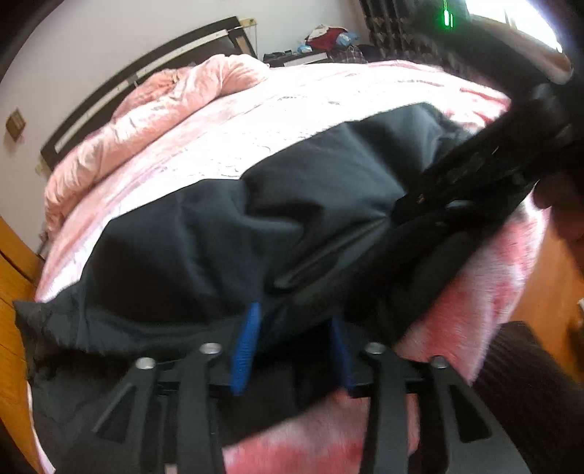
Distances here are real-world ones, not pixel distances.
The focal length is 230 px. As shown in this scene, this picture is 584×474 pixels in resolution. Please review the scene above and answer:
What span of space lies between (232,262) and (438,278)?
129 mm

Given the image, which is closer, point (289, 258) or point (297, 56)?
point (289, 258)

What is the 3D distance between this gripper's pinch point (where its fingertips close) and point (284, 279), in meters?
0.017

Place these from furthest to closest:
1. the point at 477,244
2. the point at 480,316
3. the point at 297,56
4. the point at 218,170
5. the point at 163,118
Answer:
the point at 297,56 → the point at 163,118 → the point at 218,170 → the point at 477,244 → the point at 480,316

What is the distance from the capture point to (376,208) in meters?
0.144

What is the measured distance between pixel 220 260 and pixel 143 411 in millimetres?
103

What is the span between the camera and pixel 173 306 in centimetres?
13.0

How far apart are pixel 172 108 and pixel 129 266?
33.82 inches

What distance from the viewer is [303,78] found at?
611 millimetres

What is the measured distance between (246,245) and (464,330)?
14.5 cm

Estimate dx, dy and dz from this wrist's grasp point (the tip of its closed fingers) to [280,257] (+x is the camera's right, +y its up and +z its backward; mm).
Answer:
(-6, 29, -10)

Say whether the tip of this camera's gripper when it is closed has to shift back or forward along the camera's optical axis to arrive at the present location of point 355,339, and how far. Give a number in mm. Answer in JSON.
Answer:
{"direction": "back", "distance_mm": 48}

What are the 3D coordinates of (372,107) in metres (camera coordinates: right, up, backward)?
(0.137, 0.240, -0.314)

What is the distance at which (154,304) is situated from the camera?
0.131 metres

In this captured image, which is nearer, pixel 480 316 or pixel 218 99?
pixel 480 316

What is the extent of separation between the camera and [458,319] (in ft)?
0.340

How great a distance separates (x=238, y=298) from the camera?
0.132m

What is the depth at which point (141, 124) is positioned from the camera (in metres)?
0.645

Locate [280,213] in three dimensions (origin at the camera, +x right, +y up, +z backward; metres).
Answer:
(-0.007, 0.023, -0.149)

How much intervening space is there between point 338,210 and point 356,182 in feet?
0.101

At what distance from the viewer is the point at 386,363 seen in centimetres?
6.5

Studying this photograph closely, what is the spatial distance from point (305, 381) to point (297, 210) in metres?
0.106

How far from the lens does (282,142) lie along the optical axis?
12.10 inches

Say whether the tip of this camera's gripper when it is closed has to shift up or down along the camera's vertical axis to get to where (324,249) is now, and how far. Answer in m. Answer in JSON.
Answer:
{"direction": "up", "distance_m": 0.034}

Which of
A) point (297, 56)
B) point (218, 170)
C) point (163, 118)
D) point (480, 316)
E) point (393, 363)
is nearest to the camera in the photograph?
point (393, 363)

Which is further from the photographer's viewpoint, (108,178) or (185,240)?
(108,178)

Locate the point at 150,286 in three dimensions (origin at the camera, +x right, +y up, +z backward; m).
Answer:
(-0.096, -0.026, -0.130)
